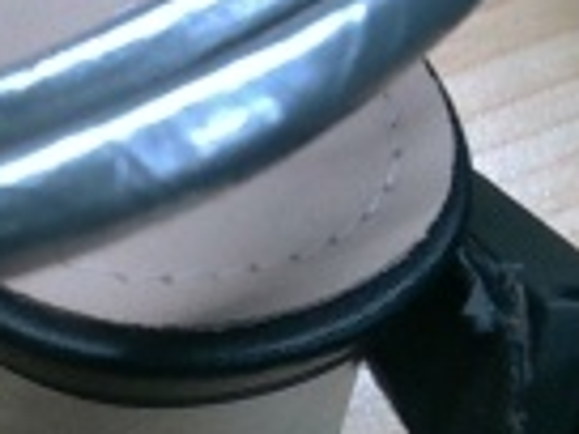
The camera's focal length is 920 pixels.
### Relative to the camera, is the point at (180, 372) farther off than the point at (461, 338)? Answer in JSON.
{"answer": false}

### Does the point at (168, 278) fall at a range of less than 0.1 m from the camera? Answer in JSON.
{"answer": true}

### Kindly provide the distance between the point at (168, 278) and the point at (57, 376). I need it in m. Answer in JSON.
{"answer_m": 0.010}

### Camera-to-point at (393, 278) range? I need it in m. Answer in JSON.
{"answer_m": 0.073}

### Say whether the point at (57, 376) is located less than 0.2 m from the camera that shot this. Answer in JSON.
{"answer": true}

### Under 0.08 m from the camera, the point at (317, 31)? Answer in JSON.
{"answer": true}

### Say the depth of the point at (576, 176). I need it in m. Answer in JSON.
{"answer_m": 0.179}

